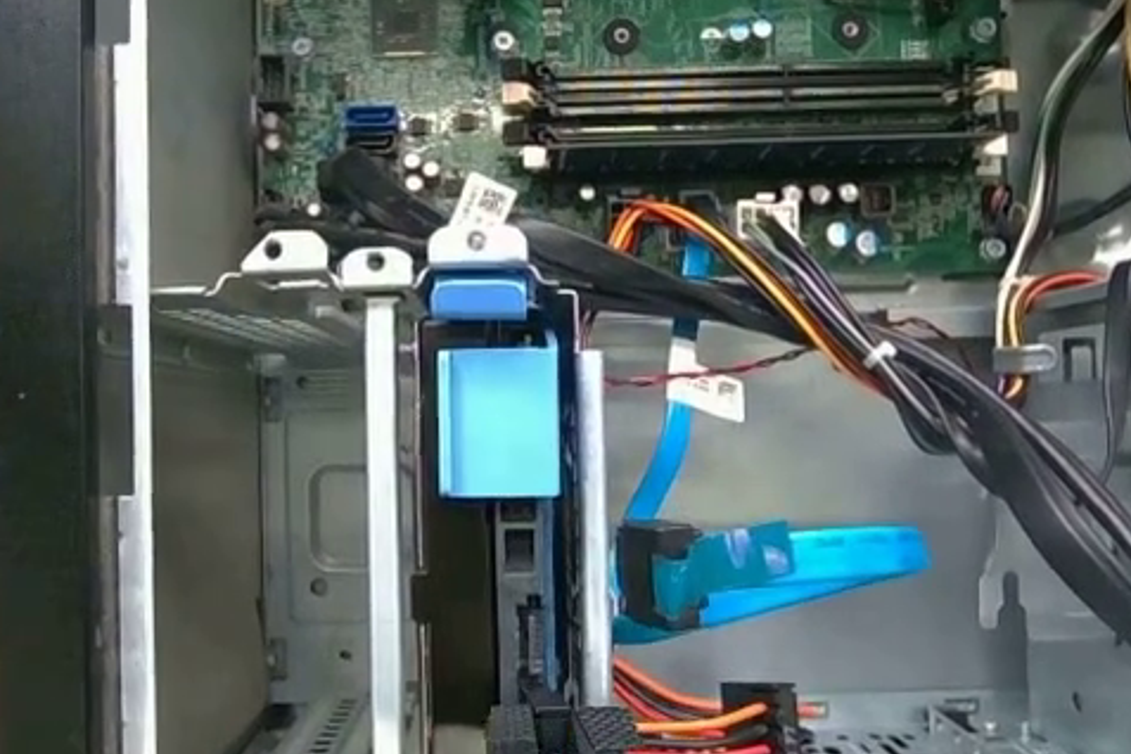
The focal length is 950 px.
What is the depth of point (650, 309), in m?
0.259
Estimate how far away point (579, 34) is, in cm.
31.5
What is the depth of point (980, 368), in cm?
31.6
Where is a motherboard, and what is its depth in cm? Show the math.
Pixel: (565, 5)
Edge pixels: (264, 42), (1001, 42)
Apparent size = 1001 - 264 = 737 px
True size ≈ 24.6 cm
Depth = focal length × true size / apparent size = 950 × 24.6 / 737 = 31.7 cm
